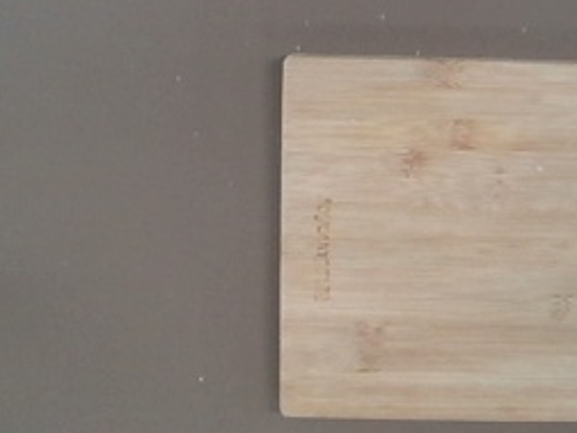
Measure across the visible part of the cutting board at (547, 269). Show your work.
Physical size: about 23.7 cm
Endpoints: (544, 420), (552, 62)
Size in pixels = sqrt((552 - 544)^2 + (420 - 62)^2) = 358 px
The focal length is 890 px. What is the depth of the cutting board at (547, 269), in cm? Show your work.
Depth = focal length * physical size / size in pixels = 890 * 23.7 / 358 = 58.9 cm
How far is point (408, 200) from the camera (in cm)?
55.0
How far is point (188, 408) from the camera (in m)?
0.60
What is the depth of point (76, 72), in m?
0.54
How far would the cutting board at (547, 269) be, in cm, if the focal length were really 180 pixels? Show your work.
Depth = focal length * physical size / size in pixels = 180 * 23.7 / 358 = 11.9 cm
